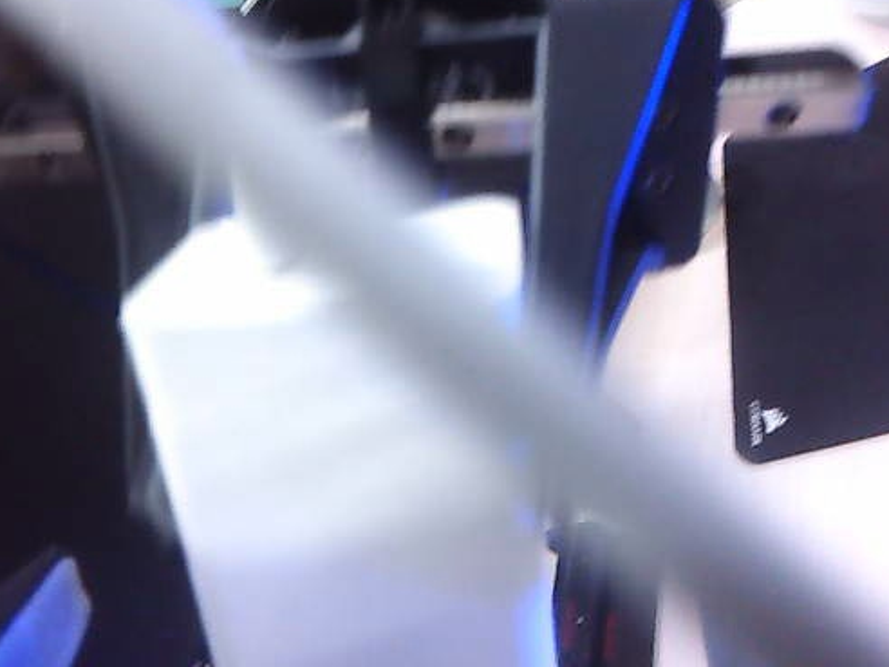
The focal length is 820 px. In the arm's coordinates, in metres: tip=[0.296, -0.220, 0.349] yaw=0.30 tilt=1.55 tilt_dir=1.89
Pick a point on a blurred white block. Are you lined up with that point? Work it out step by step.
Blurred white block: at (342, 432)
Where the gripper would land, going straight down: (383, 563)
Error right in the image ≈ 0.010 m (measured in the arm's xy plane; from this camera angle, the point appears left of the landing spot)
Error up in the image ≈ 0.003 m
Image right, in the arm's axes = (cos(yaw), sin(yaw)) = (cos(0.30), sin(0.30)) = (0.955, 0.296)
Image up, in the arm's axes = (-sin(yaw), cos(yaw)) = (-0.296, 0.955)
Move = error right · image right + error up · image up = 0.010 · (0.955, 0.296) + 0.003 · (-0.296, 0.955) = (0.009, 0.006) m
Goal = tip + move = (0.296, -0.220) + (0.009, 0.006) = (0.305, -0.214) m
Length of the move = √(0.009² + 0.006²) = 0.011 m
Lined up (within 0.02 m)? 0.011 < 0.02, so yes
